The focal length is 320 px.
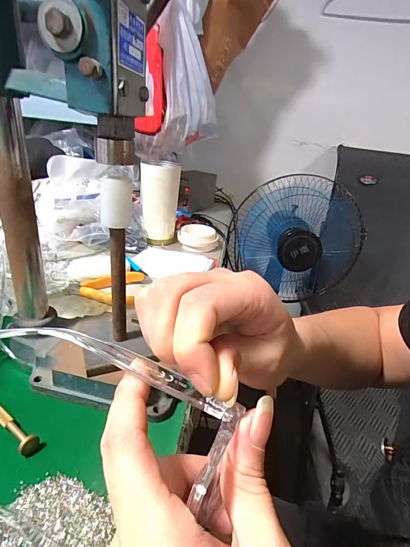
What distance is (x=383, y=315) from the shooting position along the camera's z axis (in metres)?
0.35

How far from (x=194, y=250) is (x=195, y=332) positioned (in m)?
0.54

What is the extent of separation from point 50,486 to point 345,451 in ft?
2.25

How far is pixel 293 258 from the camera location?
0.74 m

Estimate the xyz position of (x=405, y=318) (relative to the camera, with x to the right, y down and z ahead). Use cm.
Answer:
(19.0, 4.3, 29.9)

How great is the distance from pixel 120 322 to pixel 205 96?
22.67 inches

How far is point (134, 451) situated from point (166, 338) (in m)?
0.05

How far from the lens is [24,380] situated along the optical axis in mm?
329

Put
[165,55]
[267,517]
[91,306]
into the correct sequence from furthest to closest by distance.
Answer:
[165,55] → [91,306] → [267,517]

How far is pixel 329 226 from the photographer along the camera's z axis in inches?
31.21

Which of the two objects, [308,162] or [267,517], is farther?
[308,162]

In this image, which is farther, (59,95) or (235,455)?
(59,95)

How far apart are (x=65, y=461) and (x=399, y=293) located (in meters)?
1.16

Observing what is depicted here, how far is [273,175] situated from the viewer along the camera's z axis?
1.15m

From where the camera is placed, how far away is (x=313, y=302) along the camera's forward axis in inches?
43.56

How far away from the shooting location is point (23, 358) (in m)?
0.33

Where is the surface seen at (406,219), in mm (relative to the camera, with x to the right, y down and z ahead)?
(675, -181, 1058)

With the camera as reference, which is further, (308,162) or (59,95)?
(308,162)

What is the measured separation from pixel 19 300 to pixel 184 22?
62.8 cm

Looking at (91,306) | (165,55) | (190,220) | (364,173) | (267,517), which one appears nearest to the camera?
(267,517)

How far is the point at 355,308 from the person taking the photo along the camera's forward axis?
1.184 ft

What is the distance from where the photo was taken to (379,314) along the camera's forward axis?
0.35 m

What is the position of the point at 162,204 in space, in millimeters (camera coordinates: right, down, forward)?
(-86, -140, 640)
